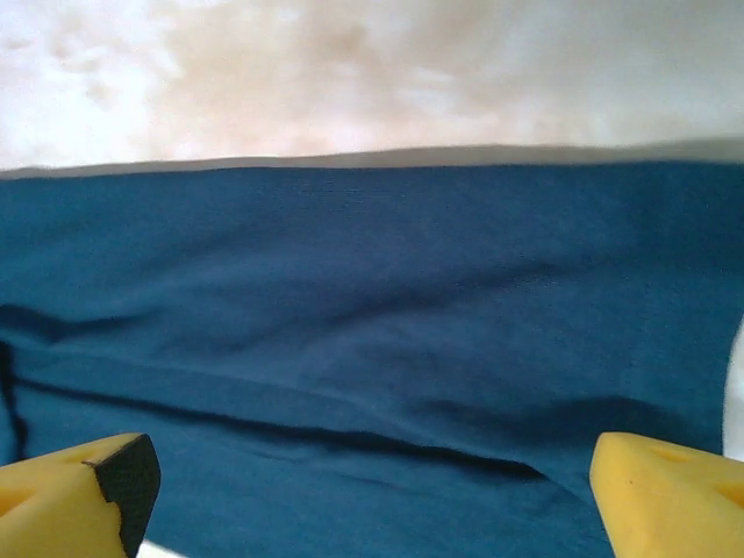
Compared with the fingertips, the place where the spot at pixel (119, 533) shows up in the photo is lower.
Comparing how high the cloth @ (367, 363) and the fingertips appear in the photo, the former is higher.
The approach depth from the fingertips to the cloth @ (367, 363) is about 8.6 cm.
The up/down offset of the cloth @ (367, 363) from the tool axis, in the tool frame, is 3.8 cm down.
